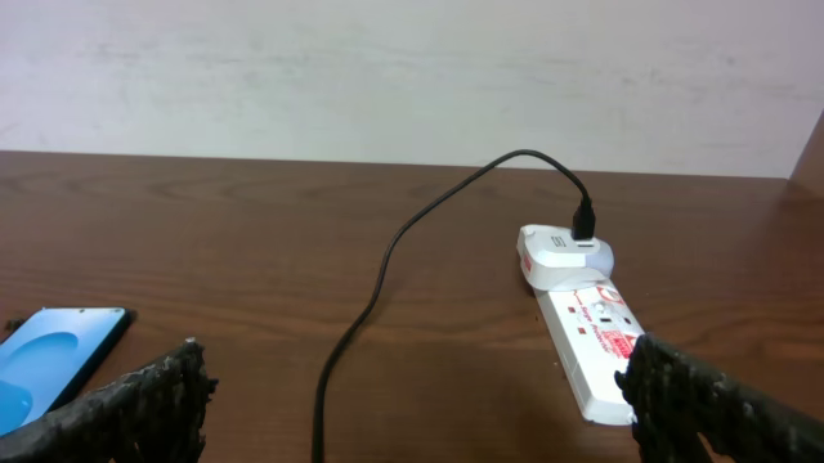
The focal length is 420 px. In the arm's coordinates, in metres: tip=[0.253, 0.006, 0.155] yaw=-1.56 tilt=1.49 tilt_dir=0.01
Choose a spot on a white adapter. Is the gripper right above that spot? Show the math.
White adapter: at (594, 326)
Going straight down, the gripper lands: below the image
Gap right in the image: about 0.136 m
Gap up in the image: about 0.168 m
Image right, in the arm's axes = (cos(yaw), sin(yaw)) = (cos(-1.56), sin(-1.56)) = (0.011, -1.000)
Image up, in the arm's axes = (-sin(yaw), cos(yaw)) = (1.000, 0.011)
Move = gap right * image right + gap up * image up = 0.136 * (0.011, -1.000) + 0.168 * (1.000, 0.011) = (0.169, -0.134) m
New position = tip + move = (0.253, 0.006) + (0.169, -0.134) = (0.422, -0.128) m
Length of the move = sqrt(0.169^2 + (-0.134)^2) = 0.216 m
Lined up (within 0.02 m)? 0.216 >= 0.02, so no
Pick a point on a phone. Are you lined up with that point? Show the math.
Phone: at (58, 346)
Going straight down, the gripper lands: below the image
Gap right in the image: about -0.251 m
Gap up in the image: about 0.149 m
Image right, in the arm's axes = (cos(yaw), sin(yaw)) = (cos(-1.56), sin(-1.56)) = (0.011, -1.000)
Image up, in the arm's axes = (-sin(yaw), cos(yaw)) = (1.000, 0.011)
Move = gap right * image right + gap up * image up = -0.251 * (0.011, -1.000) + 0.149 * (1.000, 0.011) = (0.146, 0.253) m
New position = tip + move = (0.253, 0.006) + (0.146, 0.253) = (0.399, 0.259) m
Length of the move = sqrt(0.146^2 + 0.253^2) = 0.292 m
Lined up (within 0.02 m)? 0.292 >= 0.02, so no
